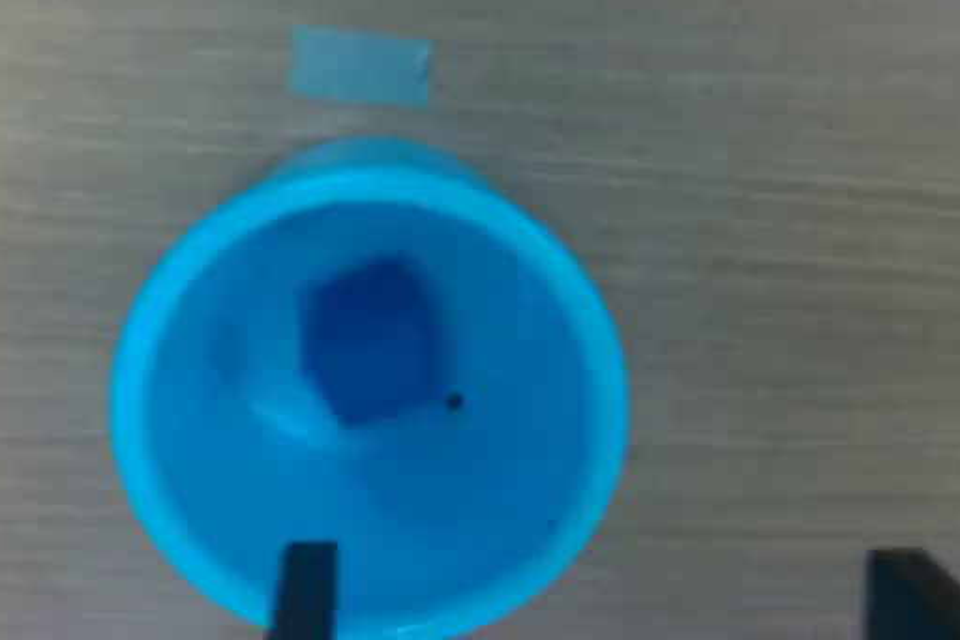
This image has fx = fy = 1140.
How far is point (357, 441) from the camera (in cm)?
29.1
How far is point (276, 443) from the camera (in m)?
0.285
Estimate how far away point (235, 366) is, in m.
0.285
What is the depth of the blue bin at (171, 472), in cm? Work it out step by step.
True size ≈ 9.8 cm
Opposite edges: (191, 228), (546, 584)
Size in the image = √((546 − 191)² + (584 − 228)²) = 503 px
Depth = focal length × true size / size in the image = 1140 × 9.8 / 503 = 22.2 cm
